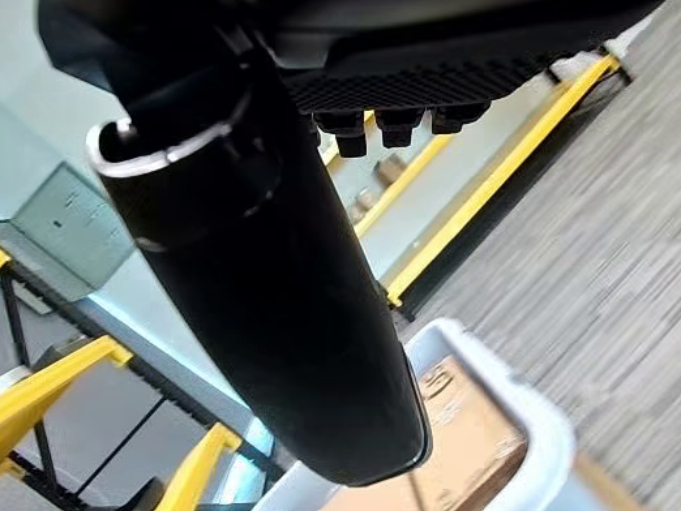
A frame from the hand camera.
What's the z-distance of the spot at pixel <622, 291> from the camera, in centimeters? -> 103.7 cm
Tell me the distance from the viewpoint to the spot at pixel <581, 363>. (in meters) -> 0.995 m
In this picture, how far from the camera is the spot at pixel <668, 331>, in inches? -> 33.2 in
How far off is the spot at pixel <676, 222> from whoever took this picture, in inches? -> 41.2 in
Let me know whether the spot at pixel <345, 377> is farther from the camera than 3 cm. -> yes
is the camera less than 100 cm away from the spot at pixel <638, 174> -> no
